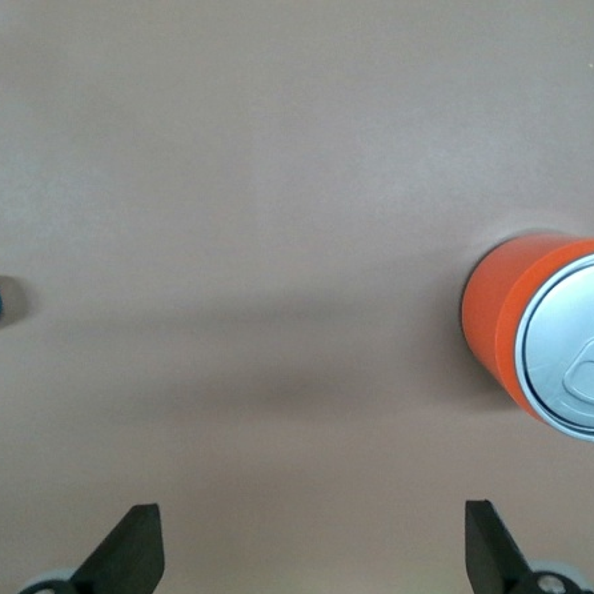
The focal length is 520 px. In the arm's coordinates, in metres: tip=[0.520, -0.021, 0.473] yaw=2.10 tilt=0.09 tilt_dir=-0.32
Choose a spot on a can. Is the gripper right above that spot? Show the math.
Can: at (592, 329)
Going straight down, the gripper lands at: (361, 302)
Offset right in the picture ≈ 0.198 m
Offset up in the picture ≈ 0.005 m (as if seen from straight overhead; perspective puts the point's pixel below the landing spot)
Picture right, in the arm's axes = (cos(yaw), sin(yaw)) = (cos(2.10), sin(2.10)) = (-0.505, 0.863)
Picture up, in the arm's axes = (-sin(yaw), cos(yaw)) = (-0.863, -0.505)
Move = offset right × picture right + offset up × picture up = 0.198 × (-0.505, 0.863) + 0.005 × (-0.863, -0.505) = (-0.104, 0.168) m
New position = tip + move = (0.520, -0.021) + (-0.104, 0.168) = (0.416, 0.147) m
Length of the move = √((-0.104)² + 0.168²) = 0.198 m
Lined up (within 0.02 m)? 0.198 ≥ 0.02, so no
